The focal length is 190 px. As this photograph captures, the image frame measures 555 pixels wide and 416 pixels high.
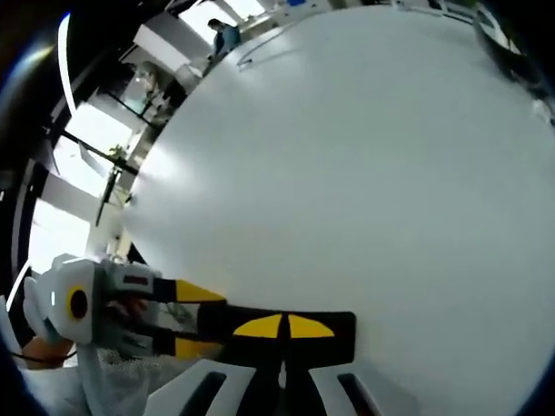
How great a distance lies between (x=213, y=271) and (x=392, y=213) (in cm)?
18.7

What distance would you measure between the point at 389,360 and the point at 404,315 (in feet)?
0.113

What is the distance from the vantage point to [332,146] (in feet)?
0.593

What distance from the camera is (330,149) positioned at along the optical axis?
18.1 centimetres

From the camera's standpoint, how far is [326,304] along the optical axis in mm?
126

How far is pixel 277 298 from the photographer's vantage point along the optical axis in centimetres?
14.8

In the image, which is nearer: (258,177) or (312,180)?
(312,180)

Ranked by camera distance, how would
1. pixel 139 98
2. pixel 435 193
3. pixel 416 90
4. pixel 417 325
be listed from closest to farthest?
1. pixel 417 325
2. pixel 435 193
3. pixel 416 90
4. pixel 139 98

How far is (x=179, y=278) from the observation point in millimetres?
231

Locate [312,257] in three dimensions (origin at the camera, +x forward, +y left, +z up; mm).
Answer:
(148, -28, -39)

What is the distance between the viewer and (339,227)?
0.478 ft

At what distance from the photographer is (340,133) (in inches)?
7.20

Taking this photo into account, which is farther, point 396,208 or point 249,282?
point 249,282

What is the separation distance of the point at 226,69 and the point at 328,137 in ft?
2.330

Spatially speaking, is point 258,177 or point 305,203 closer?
point 305,203

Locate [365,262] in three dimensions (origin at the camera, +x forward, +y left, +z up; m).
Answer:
(0.124, -0.063, -0.038)

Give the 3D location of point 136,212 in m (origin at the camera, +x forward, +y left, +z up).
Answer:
(0.476, 0.432, -0.003)

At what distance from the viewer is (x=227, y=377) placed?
0.140ft

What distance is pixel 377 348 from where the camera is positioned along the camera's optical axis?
0.302 ft

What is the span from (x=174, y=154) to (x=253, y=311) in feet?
1.486

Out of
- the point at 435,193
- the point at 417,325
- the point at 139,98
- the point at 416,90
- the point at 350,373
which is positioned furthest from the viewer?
the point at 139,98

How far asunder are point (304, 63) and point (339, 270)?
373 millimetres
